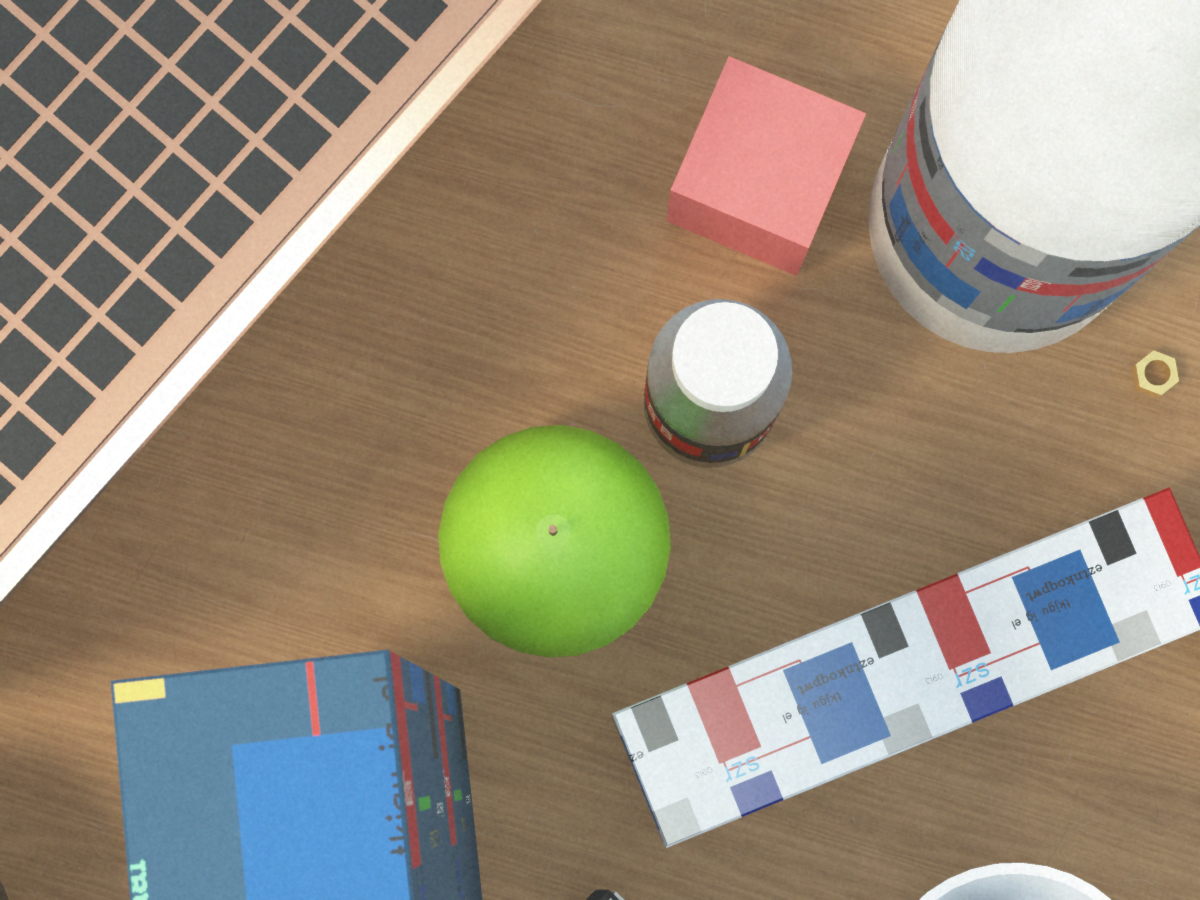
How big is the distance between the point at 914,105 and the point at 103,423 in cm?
28.0

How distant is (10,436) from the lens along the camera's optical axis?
82.3 centimetres

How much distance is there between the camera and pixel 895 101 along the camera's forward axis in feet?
2.791

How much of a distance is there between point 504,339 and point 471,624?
93 millimetres

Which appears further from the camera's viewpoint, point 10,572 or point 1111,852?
point 1111,852

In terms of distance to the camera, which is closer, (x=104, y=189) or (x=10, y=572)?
(x=10, y=572)

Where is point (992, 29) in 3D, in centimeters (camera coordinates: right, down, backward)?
(9.3, -9.9, -60.8)

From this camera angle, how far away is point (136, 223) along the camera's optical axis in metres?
0.832

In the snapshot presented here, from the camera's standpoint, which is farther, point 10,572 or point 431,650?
point 431,650

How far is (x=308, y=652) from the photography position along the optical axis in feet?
2.718

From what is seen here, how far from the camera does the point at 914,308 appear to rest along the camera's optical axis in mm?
831

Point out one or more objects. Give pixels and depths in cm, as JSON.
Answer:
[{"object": "box", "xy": [914, 668], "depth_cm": 79.0}, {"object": "cube", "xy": [763, 165], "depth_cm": 80.1}]

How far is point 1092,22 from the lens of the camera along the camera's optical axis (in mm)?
579

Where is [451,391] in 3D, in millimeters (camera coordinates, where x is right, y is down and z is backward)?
(-48, -19, -839)

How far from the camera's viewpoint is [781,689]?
79.0 centimetres

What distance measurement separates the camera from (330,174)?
835 millimetres

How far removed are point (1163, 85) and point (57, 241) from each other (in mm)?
393

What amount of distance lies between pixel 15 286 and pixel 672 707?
251mm
